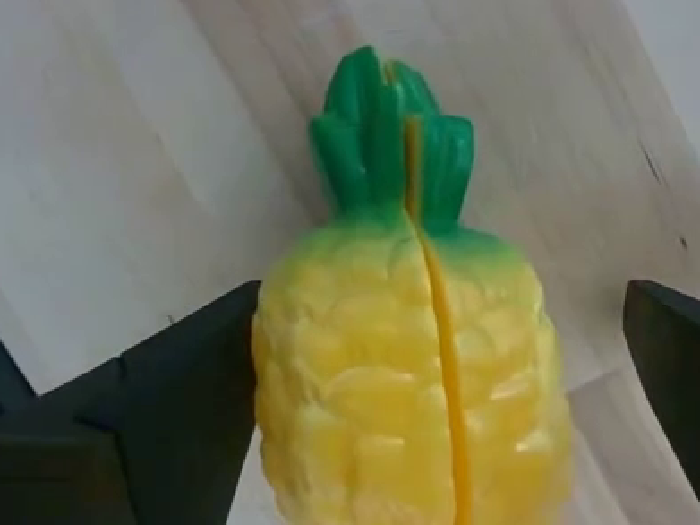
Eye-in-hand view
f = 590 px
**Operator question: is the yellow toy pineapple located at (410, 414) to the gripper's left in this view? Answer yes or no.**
Yes

